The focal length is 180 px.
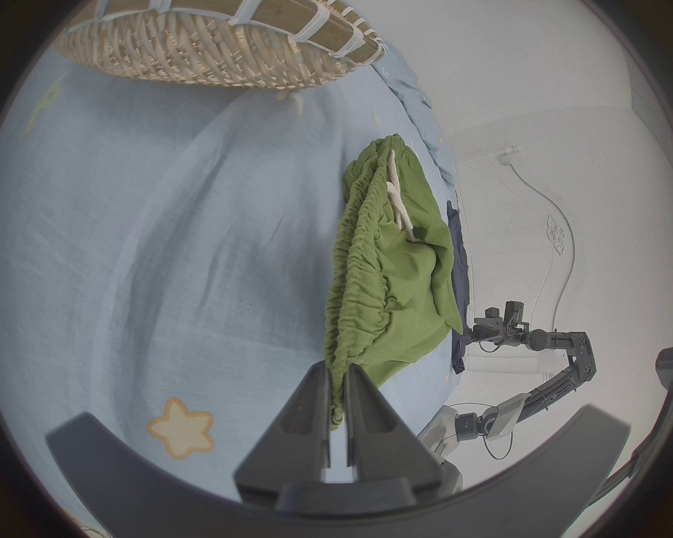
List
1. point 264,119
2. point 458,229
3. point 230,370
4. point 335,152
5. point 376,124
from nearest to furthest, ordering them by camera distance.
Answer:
point 230,370, point 264,119, point 335,152, point 376,124, point 458,229

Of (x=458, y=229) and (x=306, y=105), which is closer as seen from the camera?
(x=306, y=105)

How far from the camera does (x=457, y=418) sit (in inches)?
14.96

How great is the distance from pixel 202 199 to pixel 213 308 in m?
0.056

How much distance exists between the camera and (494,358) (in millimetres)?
646

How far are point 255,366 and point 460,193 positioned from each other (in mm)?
1417

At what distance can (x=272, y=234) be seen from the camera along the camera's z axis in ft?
0.353

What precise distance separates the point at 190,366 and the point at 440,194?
0.751 meters

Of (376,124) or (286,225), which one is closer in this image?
(286,225)

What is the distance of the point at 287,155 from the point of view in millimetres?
120

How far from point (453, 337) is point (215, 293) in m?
0.629

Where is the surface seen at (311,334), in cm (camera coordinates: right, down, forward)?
(-1.8, 4.5, 12.1)

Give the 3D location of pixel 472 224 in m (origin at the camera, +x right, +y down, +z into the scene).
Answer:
(0.827, -0.276, 0.931)

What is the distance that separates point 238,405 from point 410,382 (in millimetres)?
249

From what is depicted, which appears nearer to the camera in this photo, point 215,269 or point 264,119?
point 215,269

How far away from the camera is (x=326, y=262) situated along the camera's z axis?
0.140m

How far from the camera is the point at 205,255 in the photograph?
0.078 meters

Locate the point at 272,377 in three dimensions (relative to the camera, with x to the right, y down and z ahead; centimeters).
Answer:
(-3.9, 6.5, 9.6)

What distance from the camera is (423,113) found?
495 mm

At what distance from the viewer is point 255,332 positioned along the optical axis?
9.3 cm

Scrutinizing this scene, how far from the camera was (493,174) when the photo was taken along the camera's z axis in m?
0.878

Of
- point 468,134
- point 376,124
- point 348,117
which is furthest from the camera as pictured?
point 468,134

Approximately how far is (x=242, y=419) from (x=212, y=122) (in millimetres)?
176
